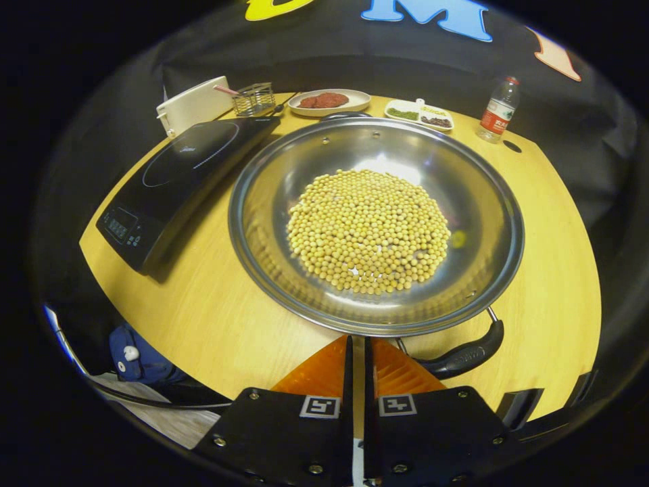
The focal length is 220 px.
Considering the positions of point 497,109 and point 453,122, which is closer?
point 497,109

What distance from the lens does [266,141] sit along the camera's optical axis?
35.3cm

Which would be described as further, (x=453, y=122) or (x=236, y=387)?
(x=453, y=122)

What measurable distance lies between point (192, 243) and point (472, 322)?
0.331m

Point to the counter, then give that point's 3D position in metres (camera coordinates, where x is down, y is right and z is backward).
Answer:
(218, 317), at (0.081, -0.109, -0.188)

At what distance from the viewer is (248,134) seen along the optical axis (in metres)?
0.296

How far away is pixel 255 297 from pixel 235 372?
0.282ft

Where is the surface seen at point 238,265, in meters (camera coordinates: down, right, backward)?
(0.026, -0.092, -0.220)

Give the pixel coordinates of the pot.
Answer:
(377, 226)

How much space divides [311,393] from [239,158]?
0.326m

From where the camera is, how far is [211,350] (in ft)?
0.554

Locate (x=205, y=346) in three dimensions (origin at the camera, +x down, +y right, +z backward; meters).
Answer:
(0.113, -0.124, -0.171)

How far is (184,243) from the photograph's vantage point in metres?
0.244

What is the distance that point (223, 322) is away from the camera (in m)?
0.185

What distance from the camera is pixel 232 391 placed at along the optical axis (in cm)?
14.4

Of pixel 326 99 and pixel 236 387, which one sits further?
pixel 326 99

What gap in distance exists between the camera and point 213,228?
0.827 feet

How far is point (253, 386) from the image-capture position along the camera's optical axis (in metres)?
0.147

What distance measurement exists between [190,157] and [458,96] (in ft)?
2.198
